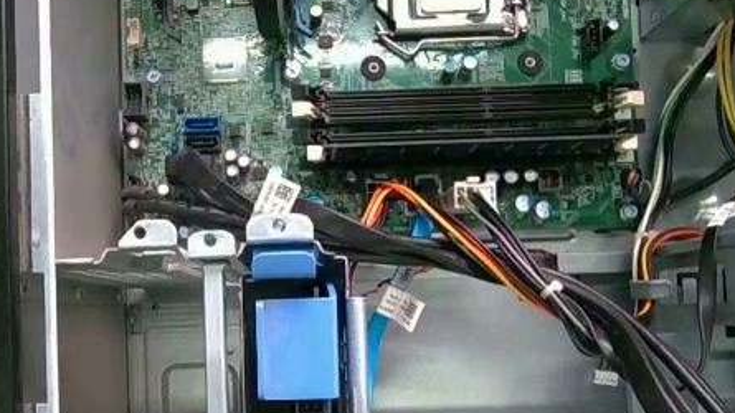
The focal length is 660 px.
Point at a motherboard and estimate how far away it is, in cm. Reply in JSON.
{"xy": [438, 45], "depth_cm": 31.2}
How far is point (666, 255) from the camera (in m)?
0.281
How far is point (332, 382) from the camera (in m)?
0.169
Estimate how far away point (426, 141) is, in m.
0.293
